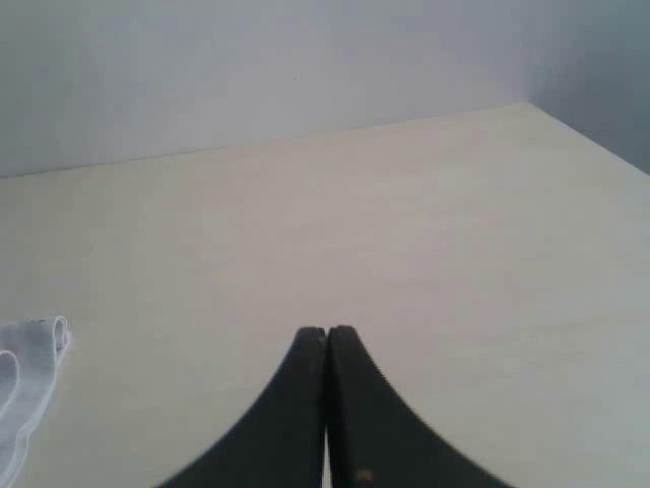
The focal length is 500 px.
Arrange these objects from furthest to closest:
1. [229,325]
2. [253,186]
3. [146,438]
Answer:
[253,186]
[229,325]
[146,438]

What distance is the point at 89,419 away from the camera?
32.0 centimetres

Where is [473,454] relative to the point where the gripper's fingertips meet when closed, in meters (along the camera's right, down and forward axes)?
(0.083, 0.096, 0.164)

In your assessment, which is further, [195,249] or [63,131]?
[63,131]

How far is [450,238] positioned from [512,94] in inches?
13.73

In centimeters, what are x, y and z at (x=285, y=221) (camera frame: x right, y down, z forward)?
(-3.8, -0.4, 50.0)

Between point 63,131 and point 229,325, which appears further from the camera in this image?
point 63,131

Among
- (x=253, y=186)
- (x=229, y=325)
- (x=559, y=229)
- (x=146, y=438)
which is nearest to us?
(x=146, y=438)

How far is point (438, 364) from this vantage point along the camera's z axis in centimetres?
33.8

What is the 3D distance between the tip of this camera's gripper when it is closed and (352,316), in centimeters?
26.4

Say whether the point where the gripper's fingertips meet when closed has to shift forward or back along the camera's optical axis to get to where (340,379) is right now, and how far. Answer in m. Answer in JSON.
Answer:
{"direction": "back", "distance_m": 0.029}

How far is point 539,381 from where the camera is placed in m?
0.322

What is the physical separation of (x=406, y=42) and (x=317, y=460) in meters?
0.632

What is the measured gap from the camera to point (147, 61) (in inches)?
23.45

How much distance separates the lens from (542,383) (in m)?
0.321

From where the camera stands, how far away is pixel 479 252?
1.431ft

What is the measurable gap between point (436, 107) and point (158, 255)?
1.411 ft

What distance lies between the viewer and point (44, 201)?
573 millimetres

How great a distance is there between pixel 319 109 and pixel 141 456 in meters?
0.480

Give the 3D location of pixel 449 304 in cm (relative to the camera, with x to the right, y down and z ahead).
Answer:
(9.7, 6.1, 38.6)

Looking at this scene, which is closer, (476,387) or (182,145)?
(476,387)

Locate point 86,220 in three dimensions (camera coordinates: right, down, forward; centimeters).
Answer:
(-24.9, -0.5, 53.1)

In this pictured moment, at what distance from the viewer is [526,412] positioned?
0.304m

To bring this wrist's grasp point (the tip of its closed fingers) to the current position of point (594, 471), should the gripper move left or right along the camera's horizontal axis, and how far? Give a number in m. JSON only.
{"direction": "right", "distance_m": 0.144}

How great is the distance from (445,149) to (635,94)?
1.150ft

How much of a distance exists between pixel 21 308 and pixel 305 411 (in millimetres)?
417

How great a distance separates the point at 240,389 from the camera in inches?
13.01
